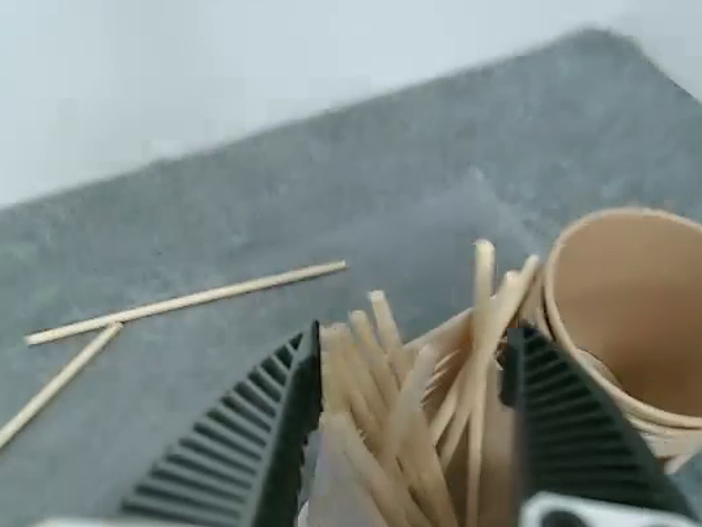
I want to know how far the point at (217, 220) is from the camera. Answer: Approximately 16.6 inches.
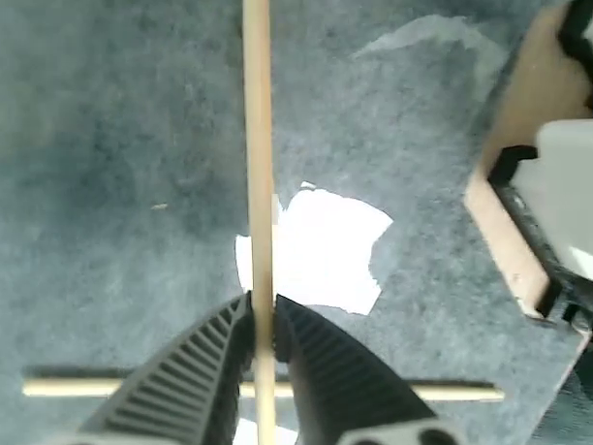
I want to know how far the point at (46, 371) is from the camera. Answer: Approximately 6.3 inches.
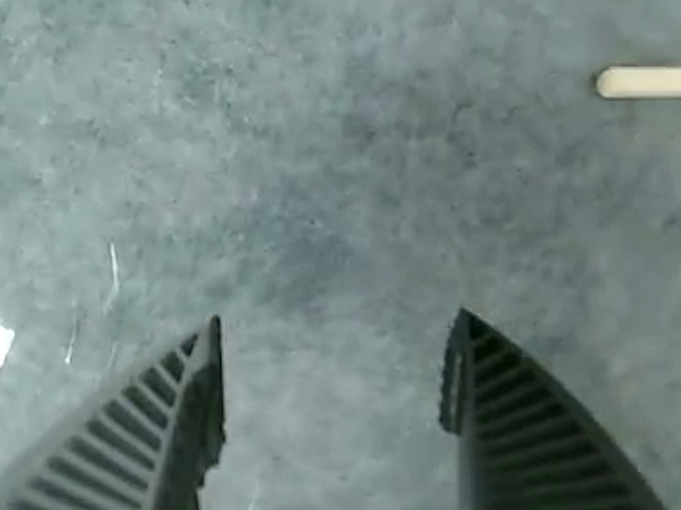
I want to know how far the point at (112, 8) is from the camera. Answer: Approximately 6.1 inches.
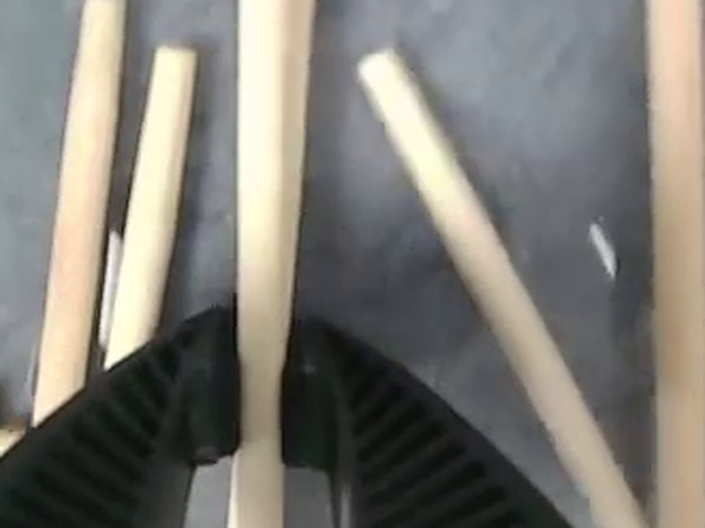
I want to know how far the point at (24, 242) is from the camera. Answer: Approximately 4.7 inches.
